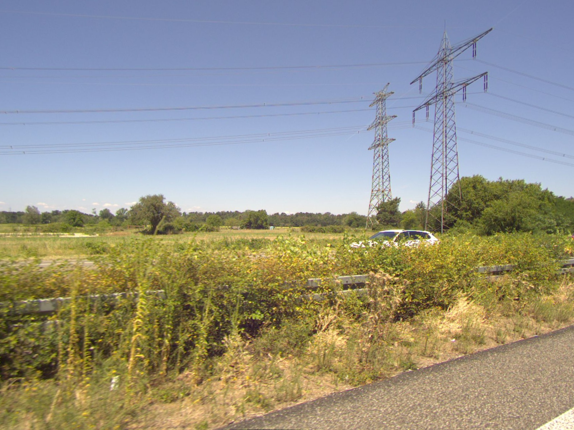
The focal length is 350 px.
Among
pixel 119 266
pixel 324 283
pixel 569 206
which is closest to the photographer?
pixel 119 266

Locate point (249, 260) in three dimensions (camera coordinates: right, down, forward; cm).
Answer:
(-48, 55, 443)

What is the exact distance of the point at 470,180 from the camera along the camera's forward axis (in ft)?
256

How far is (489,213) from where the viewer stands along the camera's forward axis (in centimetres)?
6245

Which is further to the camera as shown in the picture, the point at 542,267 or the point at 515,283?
the point at 542,267

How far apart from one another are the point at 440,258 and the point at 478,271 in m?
1.19

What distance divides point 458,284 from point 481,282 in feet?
2.15

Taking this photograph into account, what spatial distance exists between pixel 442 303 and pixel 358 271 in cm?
183

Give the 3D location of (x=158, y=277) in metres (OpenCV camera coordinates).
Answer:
(-1.40, 0.65, 3.76)

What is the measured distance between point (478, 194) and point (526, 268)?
248 ft

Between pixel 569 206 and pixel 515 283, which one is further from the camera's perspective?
pixel 569 206

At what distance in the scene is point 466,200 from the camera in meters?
73.6

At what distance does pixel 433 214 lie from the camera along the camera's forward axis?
81.0 metres

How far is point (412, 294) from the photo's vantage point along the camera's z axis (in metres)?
5.33

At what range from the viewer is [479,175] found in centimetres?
8073

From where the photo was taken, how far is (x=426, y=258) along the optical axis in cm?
527

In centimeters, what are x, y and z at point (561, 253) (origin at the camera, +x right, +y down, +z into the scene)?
(600, 82, 804)

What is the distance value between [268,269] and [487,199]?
79.0 meters

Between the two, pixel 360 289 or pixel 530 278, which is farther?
pixel 530 278

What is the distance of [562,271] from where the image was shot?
8.32 m

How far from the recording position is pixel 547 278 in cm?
764

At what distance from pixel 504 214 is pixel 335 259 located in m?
65.9

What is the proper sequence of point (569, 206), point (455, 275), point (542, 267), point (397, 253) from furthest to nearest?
1. point (569, 206)
2. point (542, 267)
3. point (455, 275)
4. point (397, 253)
